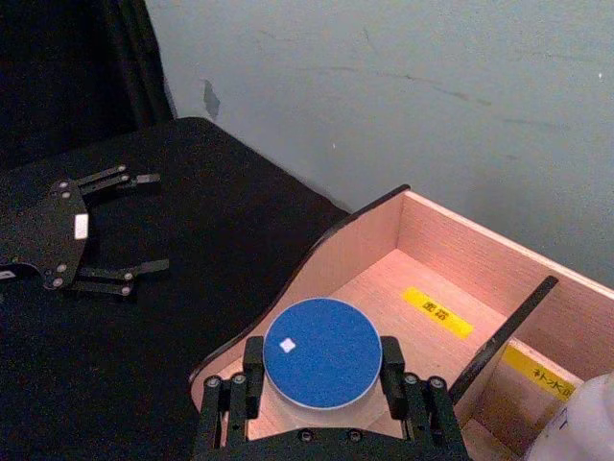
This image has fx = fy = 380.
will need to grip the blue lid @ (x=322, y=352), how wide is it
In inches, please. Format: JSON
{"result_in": 1.8}
